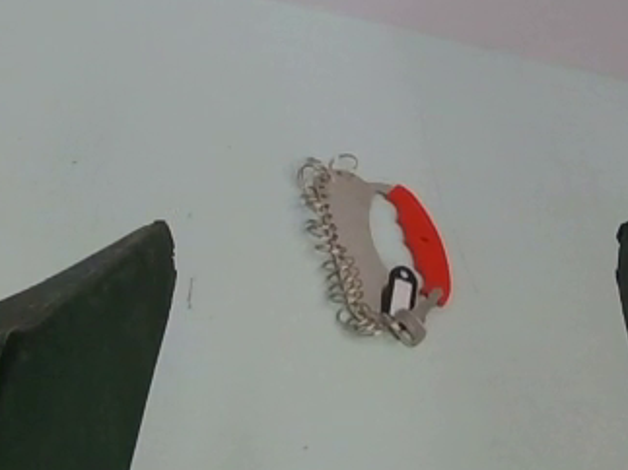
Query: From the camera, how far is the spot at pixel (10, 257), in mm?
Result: around 484 mm
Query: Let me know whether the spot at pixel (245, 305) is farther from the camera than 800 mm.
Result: no
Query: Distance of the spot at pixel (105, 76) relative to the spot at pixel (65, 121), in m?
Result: around 0.064 m
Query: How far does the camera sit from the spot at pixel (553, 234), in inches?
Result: around 24.4 in
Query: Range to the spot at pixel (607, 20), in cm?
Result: around 77.1 cm
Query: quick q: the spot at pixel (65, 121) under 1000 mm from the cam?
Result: yes
